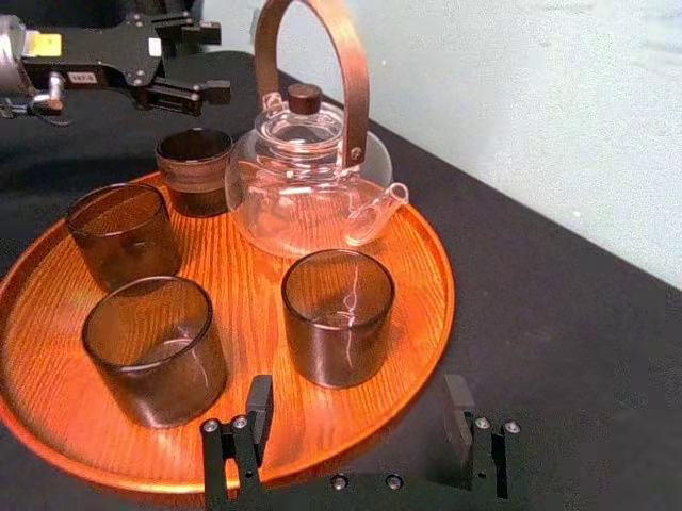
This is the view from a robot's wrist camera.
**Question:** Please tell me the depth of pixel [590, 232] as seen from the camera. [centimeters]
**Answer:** about 38.9 centimeters

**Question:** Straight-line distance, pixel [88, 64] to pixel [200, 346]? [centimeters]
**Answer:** about 25.6 centimeters

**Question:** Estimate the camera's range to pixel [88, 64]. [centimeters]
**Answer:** about 32.1 centimeters

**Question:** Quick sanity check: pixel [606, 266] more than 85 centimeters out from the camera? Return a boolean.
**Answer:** false

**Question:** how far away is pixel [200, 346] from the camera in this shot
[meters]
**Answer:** about 0.214 meters

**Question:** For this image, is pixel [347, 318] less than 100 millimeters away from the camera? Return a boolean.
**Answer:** false

